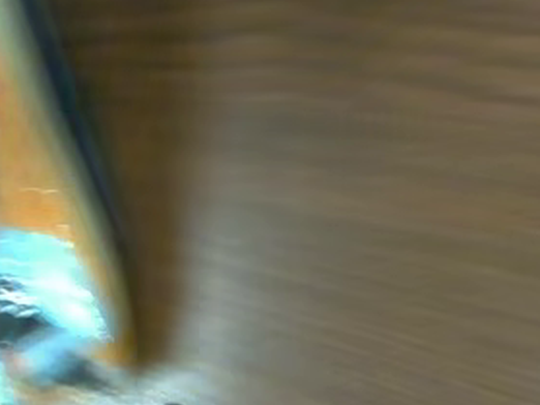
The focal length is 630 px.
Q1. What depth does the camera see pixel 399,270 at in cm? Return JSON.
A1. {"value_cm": 15.6}

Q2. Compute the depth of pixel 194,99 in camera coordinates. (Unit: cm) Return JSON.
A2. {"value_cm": 17.7}

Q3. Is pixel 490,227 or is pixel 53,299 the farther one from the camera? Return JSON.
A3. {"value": "pixel 53,299"}

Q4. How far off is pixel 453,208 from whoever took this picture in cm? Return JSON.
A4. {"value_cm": 14.7}

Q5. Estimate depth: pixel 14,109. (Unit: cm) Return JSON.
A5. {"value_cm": 16.3}

